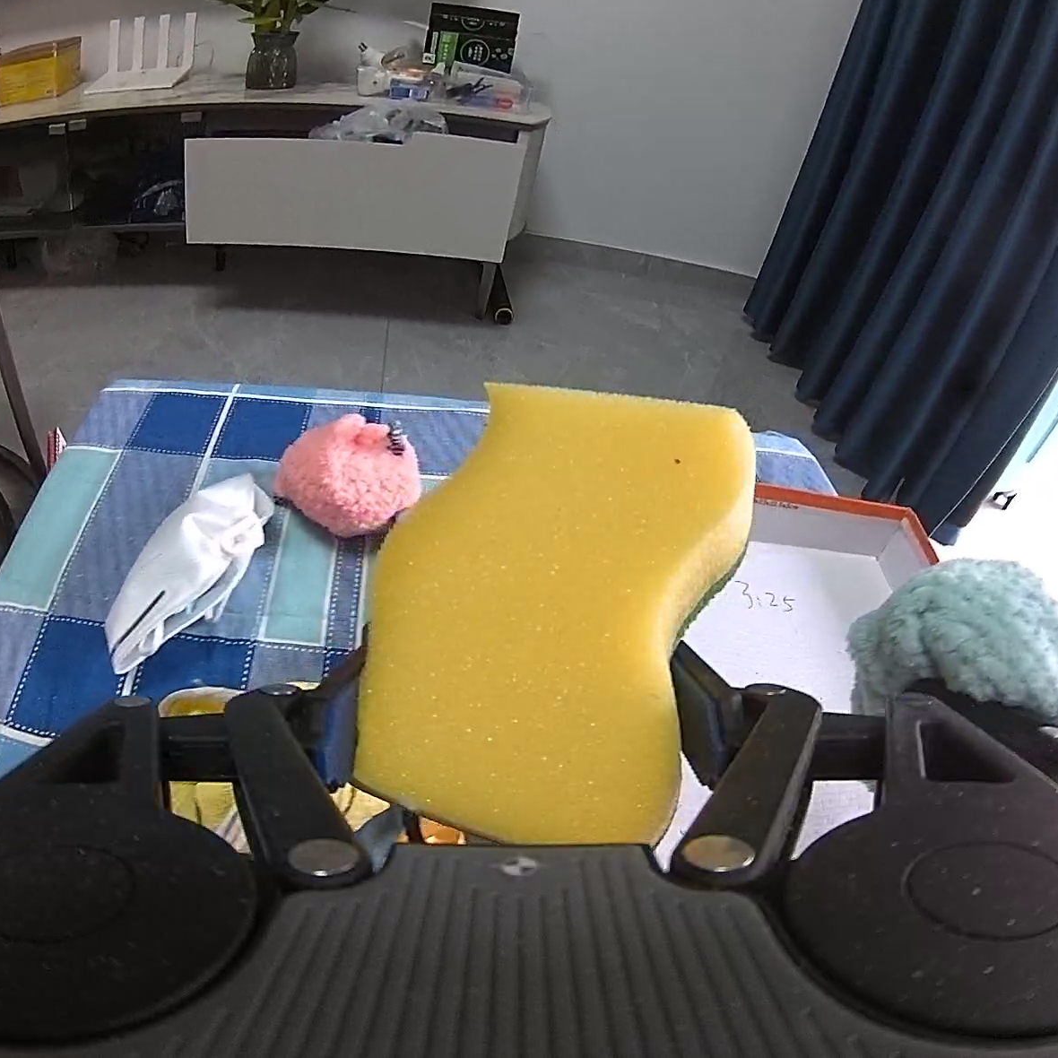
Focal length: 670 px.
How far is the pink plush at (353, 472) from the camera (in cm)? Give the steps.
Actual size ≈ 6.7 cm
Opposite edges: (306, 517), (400, 429)
Size in the image = sqrt((400 - 306)^2 + (517 - 429)^2) = 129 px
Distance from the camera = focal length * actual size / size in the image = 670 * 6.7 / 129 = 34.8 cm
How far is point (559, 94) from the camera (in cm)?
134.0
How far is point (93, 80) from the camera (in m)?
1.057
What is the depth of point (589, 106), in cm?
136.7
